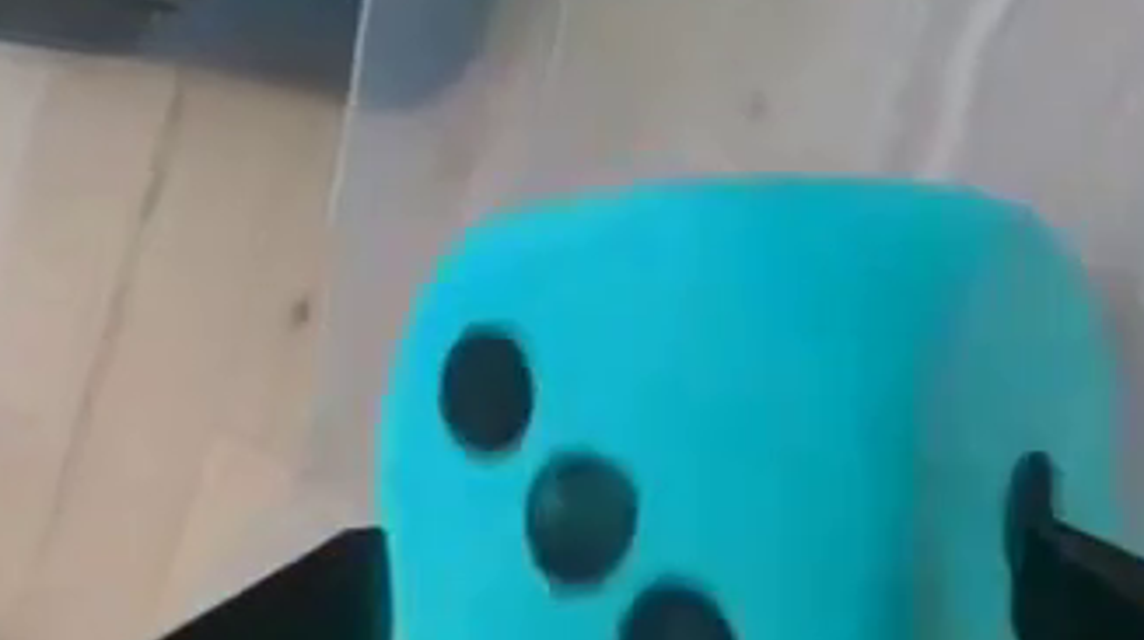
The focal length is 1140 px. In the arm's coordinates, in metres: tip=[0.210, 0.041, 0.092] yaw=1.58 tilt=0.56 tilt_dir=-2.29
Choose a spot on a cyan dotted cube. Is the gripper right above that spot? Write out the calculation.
Cyan dotted cube: pixel (736, 568)
Where the gripper would land: (738, 541)
Error right in the picture ≈ 0.000 m
Error up in the picture ≈ -0.003 m
Picture right, in the arm's axes = (cos(yaw), sin(yaw)) = (cos(1.58), sin(1.58)) = (-0.009, 1.000)
Picture up, in the arm's axes = (-sin(yaw), cos(yaw)) = (-1.000, -0.009)
Move = error right · picture right + error up · picture up = 0.000 · (-0.009, 1.000) + (-0.003) · (-1.000, -0.009) = (0.003, 0.000) m
Goal = tip + move = (0.210, 0.041) + (0.003, 0.000) = (0.213, 0.041) m
Length of the move = √(0.003² + 0.000²) = 0.003 m
Lined up (within 0.02 m)? 0.003 < 0.02, so yes
